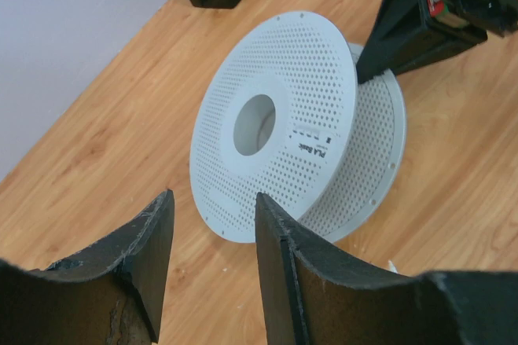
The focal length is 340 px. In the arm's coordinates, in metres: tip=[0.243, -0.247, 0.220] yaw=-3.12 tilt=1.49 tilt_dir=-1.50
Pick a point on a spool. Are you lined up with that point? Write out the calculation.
Spool: at (274, 137)
Going straight down, the gripper lands at: (322, 292)
Offset right in the image ~ 0.003 m
Offset up in the image ~ 0.097 m
Image right, in the arm's axes = (cos(yaw), sin(yaw)) = (cos(-3.12), sin(-3.12)) = (-1.000, -0.022)
Image up, in the arm's axes = (-sin(yaw), cos(yaw)) = (0.022, -1.000)
Move = offset right * image right + offset up * image up = 0.003 * (-1.000, -0.022) + 0.097 * (0.022, -1.000) = (-0.001, -0.097) m
Target = tip + move = (0.243, -0.247) + (-0.001, -0.097) = (0.242, -0.344) m
Distance to move = sqrt((-0.001)**2 + (-0.097)**2) = 0.097 m
Lined up (within 0.02 m)? 0.097 >= 0.02, so no
